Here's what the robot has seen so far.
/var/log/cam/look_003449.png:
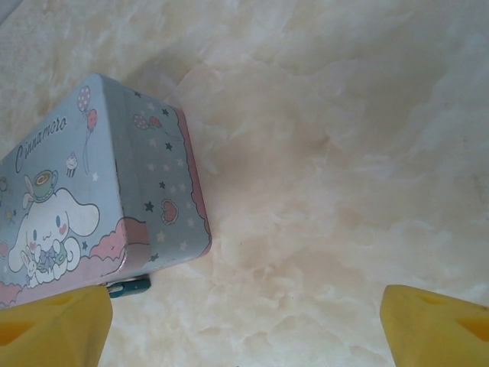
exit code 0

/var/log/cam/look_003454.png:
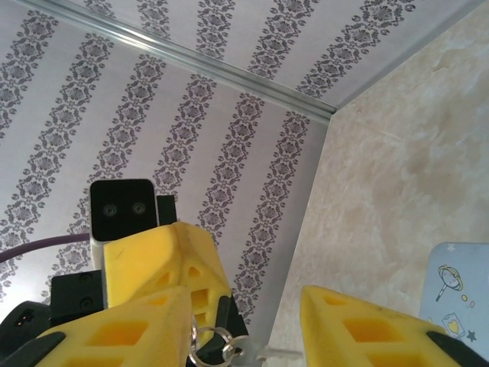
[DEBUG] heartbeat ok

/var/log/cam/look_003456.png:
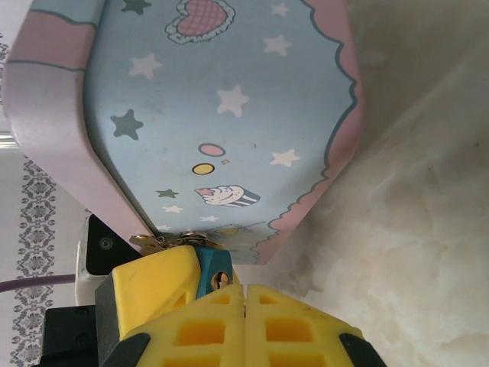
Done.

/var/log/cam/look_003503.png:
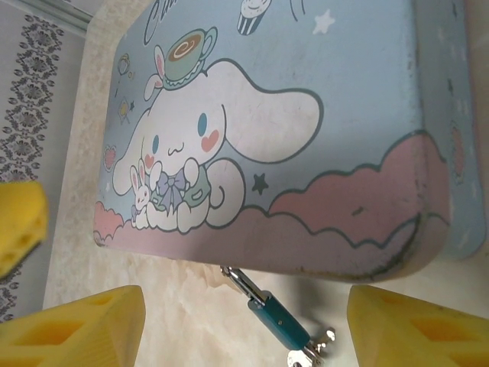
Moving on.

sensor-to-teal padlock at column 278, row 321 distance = 12.6 centimetres
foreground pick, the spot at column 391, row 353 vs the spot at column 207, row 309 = the spot at column 391, row 353
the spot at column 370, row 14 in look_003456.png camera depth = 13.6 centimetres
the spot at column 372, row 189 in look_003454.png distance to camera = 47.0 centimetres
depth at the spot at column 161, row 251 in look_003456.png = 12.2 centimetres
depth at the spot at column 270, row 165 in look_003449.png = 20.0 centimetres
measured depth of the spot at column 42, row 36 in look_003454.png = 70.9 centimetres
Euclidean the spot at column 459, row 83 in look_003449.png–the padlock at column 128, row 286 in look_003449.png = 25.4 centimetres
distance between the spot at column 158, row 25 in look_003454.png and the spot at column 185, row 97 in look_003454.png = 17.1 centimetres
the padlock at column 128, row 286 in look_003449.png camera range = 23.9 centimetres
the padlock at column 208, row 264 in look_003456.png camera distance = 11.4 centimetres
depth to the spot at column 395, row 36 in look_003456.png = 12.4 centimetres
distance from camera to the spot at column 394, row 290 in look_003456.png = 13.5 centimetres
